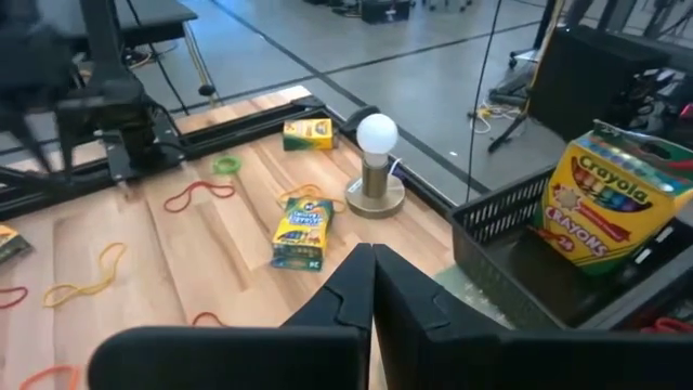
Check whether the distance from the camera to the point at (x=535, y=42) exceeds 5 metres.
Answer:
No
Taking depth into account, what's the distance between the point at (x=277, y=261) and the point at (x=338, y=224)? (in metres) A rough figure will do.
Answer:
About 0.11 metres
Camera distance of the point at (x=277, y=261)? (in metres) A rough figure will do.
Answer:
About 0.49 metres
